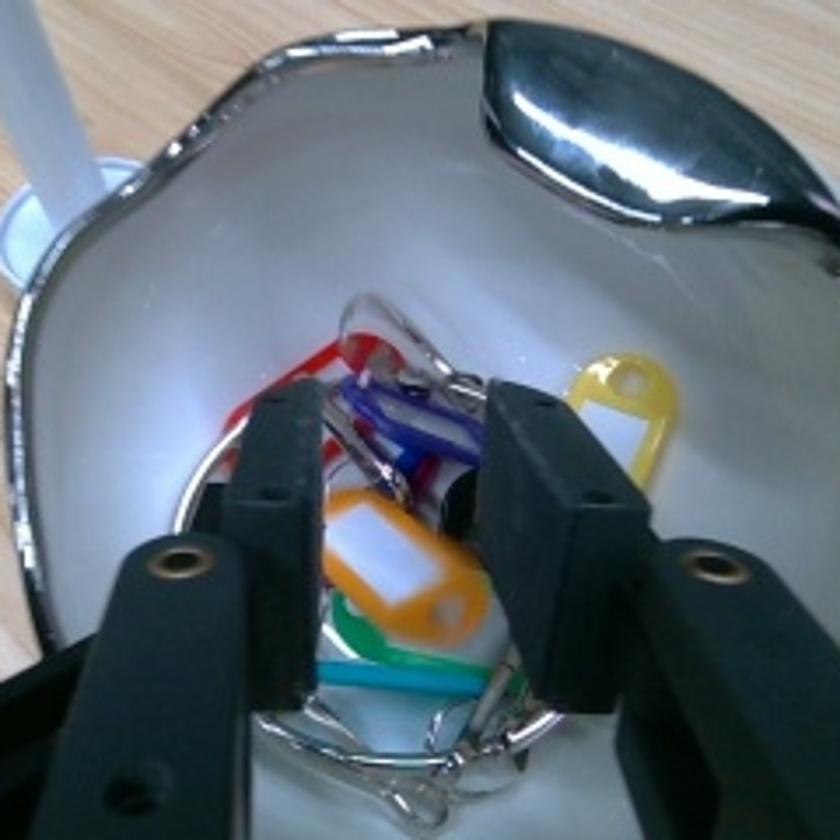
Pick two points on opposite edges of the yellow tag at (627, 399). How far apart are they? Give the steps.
Actual size ≈ 2.1 cm
Opposite edges: (596, 362), (666, 445)
Size in the image = √((666 - 596)² + (445 - 362)²) = 109 px
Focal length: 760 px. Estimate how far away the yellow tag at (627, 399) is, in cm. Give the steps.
Distance from the camera = focal length · actual size / size in the image = 760 · 2.1 / 109 = 14.6 cm
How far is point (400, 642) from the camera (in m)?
0.15
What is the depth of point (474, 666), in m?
0.15
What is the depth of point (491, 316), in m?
0.16
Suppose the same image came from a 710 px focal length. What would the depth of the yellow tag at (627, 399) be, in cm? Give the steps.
Distance from the camera = focal length · actual size / size in the image = 710 · 2.1 / 109 = 13.7 cm
